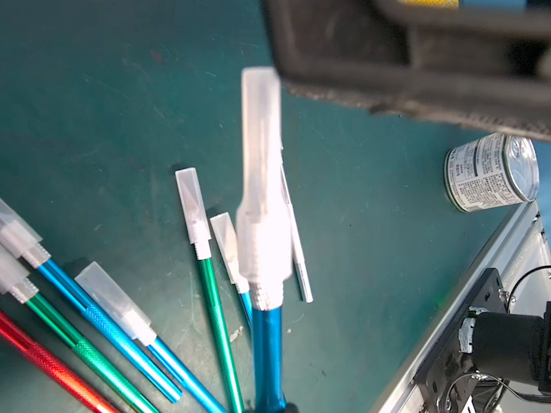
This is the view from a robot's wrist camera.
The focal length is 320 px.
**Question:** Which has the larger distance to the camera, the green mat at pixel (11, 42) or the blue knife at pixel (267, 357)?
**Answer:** The green mat

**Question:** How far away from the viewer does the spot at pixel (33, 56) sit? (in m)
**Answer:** 0.152 meters

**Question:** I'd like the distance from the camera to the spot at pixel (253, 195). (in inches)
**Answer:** 3.1 inches

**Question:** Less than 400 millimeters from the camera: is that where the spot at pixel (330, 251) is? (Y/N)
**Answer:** Y

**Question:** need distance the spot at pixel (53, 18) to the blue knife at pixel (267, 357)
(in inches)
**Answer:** 7.1 inches

